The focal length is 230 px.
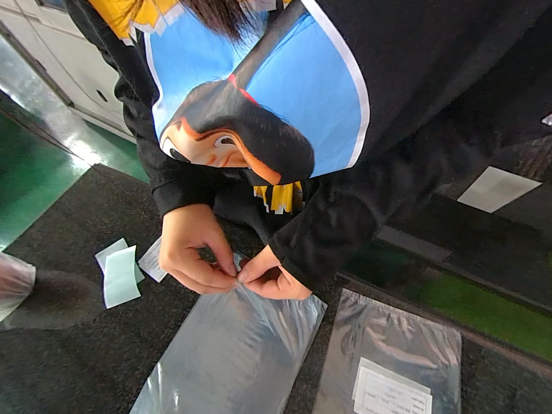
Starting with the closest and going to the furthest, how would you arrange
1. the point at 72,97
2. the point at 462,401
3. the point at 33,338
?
the point at 462,401 → the point at 33,338 → the point at 72,97

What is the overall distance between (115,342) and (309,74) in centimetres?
48.9

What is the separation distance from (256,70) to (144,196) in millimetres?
519

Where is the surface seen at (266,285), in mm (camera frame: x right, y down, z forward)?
(-9, 78, 232)

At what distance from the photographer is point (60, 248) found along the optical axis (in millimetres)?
469

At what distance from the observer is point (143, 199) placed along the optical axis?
0.533 metres

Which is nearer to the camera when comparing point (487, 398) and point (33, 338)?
point (487, 398)

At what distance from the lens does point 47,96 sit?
187.1cm

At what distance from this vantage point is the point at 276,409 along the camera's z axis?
1.108 feet

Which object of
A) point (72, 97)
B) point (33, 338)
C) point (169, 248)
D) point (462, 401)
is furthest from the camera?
point (72, 97)

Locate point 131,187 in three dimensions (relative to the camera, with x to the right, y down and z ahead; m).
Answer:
(-0.343, -0.047, 0.550)

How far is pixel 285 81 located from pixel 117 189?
578mm

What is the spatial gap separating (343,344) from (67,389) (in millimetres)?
431

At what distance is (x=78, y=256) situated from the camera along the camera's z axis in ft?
1.501

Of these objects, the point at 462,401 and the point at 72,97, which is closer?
the point at 462,401

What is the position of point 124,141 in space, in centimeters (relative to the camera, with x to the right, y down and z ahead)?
(-97.3, -42.1, 149.1)

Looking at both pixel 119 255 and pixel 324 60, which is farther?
pixel 119 255

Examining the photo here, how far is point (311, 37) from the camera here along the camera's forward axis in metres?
0.092

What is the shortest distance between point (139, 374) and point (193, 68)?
436mm

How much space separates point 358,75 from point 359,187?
126 mm

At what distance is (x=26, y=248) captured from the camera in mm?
466

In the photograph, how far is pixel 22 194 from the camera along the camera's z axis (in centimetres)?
121.2

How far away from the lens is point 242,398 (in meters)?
0.345
